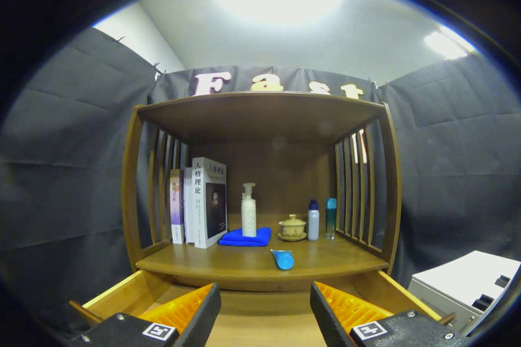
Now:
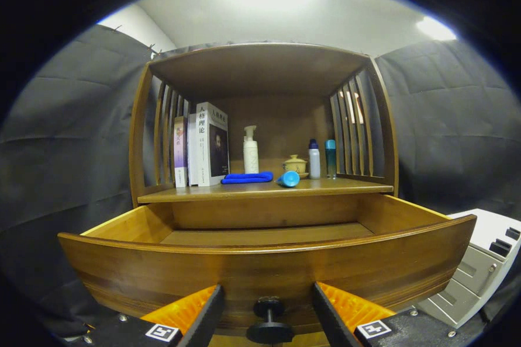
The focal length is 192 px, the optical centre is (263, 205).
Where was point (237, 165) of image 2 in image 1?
[235, 218]
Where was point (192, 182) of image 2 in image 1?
[189, 241]
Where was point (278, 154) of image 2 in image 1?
[277, 208]
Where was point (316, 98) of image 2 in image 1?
[320, 146]
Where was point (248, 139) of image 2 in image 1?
[247, 197]
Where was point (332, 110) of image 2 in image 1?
[336, 160]
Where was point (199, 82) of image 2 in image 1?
[196, 128]
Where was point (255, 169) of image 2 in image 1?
[253, 230]
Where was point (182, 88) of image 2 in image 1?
[178, 132]
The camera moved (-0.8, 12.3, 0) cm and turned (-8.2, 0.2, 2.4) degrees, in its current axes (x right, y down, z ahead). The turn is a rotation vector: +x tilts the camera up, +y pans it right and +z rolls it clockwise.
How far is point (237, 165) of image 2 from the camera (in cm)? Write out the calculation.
Same point in image 1: (235, 218)
Lens distortion: too large to triangulate
Depth: about 66.2 cm
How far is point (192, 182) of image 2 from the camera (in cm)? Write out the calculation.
Same point in image 1: (189, 241)
Lens distortion: too large to triangulate
Depth: about 51.3 cm
